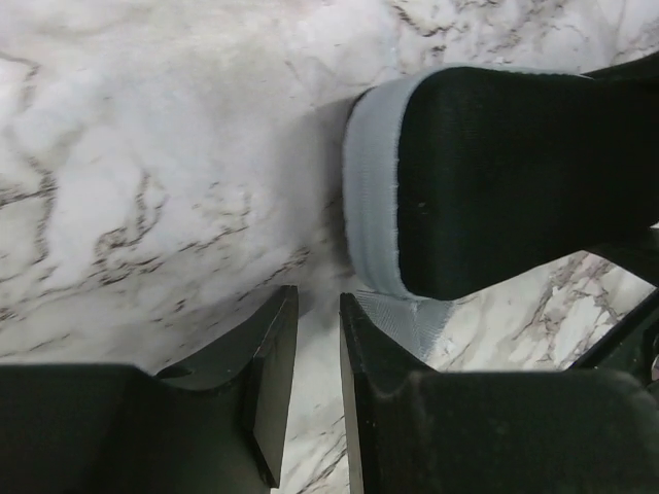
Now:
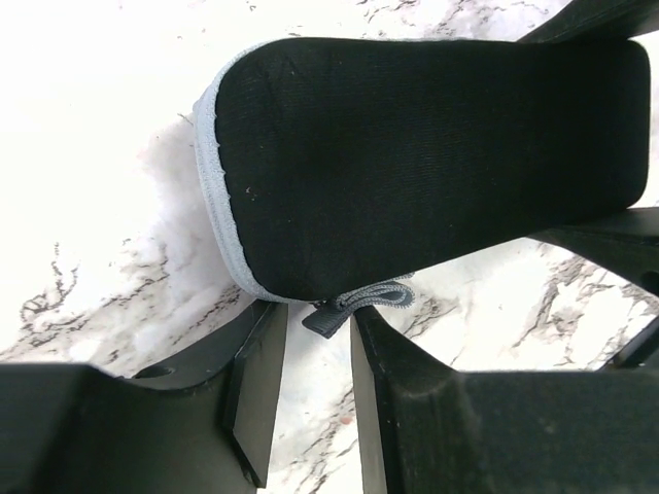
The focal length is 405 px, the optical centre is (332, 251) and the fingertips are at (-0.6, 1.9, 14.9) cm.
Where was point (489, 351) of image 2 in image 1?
[493, 342]
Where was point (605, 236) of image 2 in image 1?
[639, 251]
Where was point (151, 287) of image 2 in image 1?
[229, 237]
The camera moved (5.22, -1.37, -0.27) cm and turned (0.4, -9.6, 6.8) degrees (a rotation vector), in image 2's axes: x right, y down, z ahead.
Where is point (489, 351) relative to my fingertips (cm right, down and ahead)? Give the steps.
Same point in image 1: (493, 342)
Lens distortion: small
Corrected for the turn = (493, 342) rotated by (-0.4, 9.6, -6.8) degrees = (589, 327)
Parallax in x = 589 - 489 = 100 px
Pixels from centre = 589 - 332 = 257 px
Depth = (focal length · move right - pixels from centre · move ahead) / parallax = (405 · 5.22 - 257 · (-0.27)) / 100 = (2114.1 - (-69.39)) / 100 = 2183.49 / 100 = 21.8 cm
Right of the camera = (x - centre x) · depth / focal length = (489 - 332) · 21.8 / 405 = 8.5 cm
Down from the camera = (y - centre y) · depth / focal length = (351 - 251) · 21.8 / 405 = 5.4 cm
From the fingertips = (right, down, depth) - fingertips = (8.5, 5.4, 21.8) - (-0.6, 1.9, 14.9) = (9.1, 3.5, 6.9) cm
Between the fingers? no
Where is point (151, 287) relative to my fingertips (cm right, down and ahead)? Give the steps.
Same point in image 1: (229, 237)
Lens distortion: small
Corrected for the turn = (229, 237) rotated by (-0.4, 9.6, -6.8) degrees = (298, 248)
Parallax in x = 298 - 151 = 147 px
Pixels from centre = 298 - 332 = -34 px
Depth = (focal length · move right - pixels from centre · move ahead) / parallax = (405 · 5.22 - (-34) · (-0.27)) / 147 = (2114.1 - 9.18) / 147 = 2104.92 / 147 = 14.3 cm
Right of the camera = (x - centre x) · depth / focal length = (151 - 332) · 14.3 / 405 = -6.4 cm
Down from the camera = (y - centre y) · depth / focal length = (287 - 251) · 14.3 / 405 = 1.3 cm
From the fingertips = (right, down, depth) - fingertips = (-6.4, 1.3, 14.3) - (-0.6, 1.9, 14.9) = (-5.8, -0.6, -0.6) cm
Between the fingers? no
